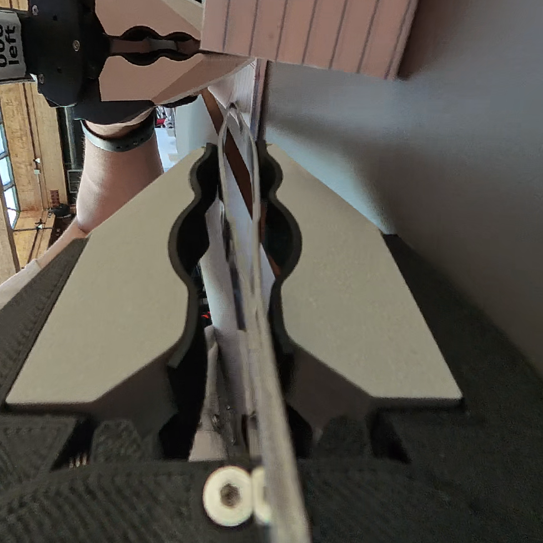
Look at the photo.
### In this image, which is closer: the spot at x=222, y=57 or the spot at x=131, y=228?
The spot at x=131, y=228.

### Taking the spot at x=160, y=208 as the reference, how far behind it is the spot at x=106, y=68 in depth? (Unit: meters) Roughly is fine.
About 0.13 meters.

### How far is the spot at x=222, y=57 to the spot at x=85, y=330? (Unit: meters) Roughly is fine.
About 0.16 meters.

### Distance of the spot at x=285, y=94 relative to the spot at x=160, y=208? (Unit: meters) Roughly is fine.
About 0.10 meters.

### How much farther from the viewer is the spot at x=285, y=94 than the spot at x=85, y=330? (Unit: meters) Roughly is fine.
About 0.10 meters.

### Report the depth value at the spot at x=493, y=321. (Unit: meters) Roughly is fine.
About 0.08 meters.

